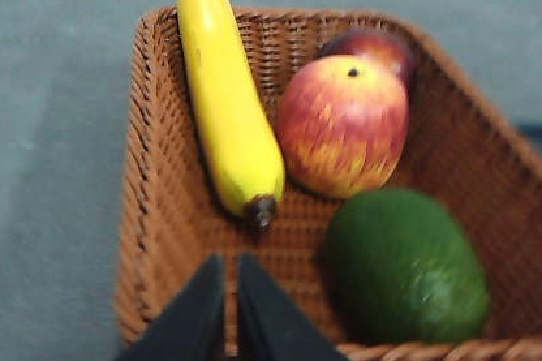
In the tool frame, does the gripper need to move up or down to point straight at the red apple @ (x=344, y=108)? down
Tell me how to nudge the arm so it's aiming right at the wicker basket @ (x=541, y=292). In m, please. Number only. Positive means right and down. [0.129, 0.080]
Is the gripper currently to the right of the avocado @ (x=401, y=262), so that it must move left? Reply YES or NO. NO.
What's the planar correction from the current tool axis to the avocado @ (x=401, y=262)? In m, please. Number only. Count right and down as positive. [0.063, 0.055]
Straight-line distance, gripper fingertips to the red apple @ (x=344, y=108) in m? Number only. 0.186
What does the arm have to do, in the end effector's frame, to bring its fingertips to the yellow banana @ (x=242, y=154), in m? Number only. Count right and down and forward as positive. [0.005, 0.041, 0.159]
